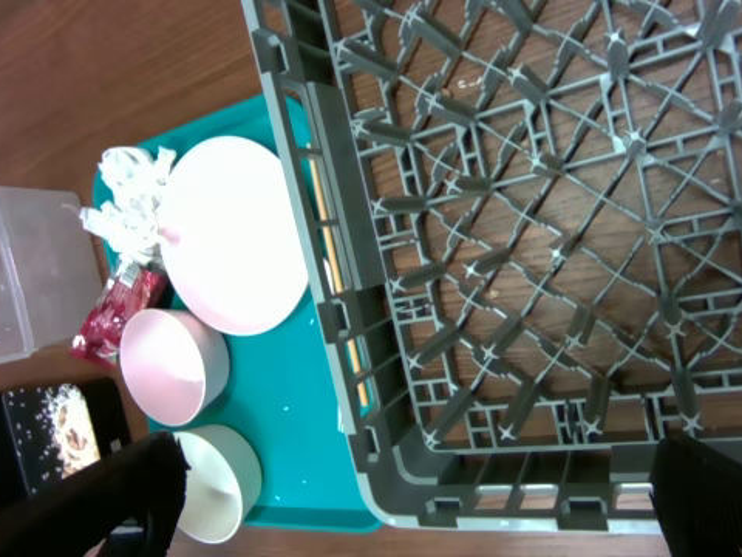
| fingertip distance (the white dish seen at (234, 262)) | 429 mm |
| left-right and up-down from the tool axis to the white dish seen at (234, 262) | 179 mm to the left, 117 mm down |
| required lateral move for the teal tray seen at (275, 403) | left |
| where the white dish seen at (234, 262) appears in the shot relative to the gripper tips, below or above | above |
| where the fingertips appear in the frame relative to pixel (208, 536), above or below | above |
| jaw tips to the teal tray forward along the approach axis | 330 mm |
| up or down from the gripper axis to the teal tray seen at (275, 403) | down |
